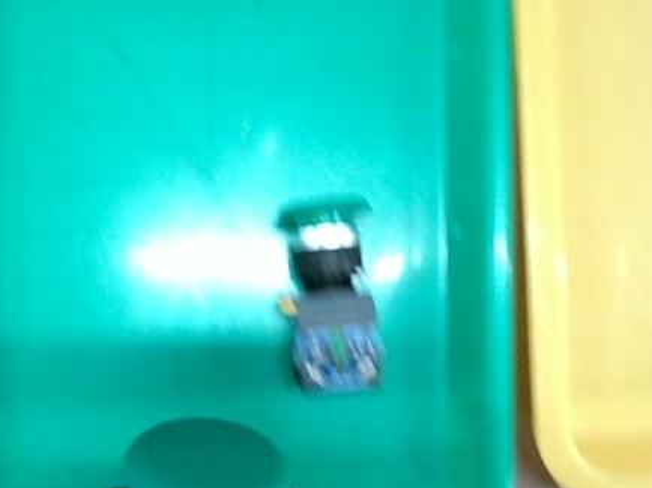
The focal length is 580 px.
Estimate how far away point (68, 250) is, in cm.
26.3
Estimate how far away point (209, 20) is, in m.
0.261
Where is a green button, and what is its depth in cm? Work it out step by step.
Position in the image: (205, 470)
Edge pixels: (126, 466), (287, 480)
Size in the image = √((287 − 126)² + (480 − 466)²) = 162 px
Actual size ≈ 3.8 cm
Depth = focal length × actual size / size in the image = 580 × 3.8 / 162 = 13.6 cm
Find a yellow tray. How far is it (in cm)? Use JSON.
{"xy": [619, 27], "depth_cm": 26.1}
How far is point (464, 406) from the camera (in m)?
0.254
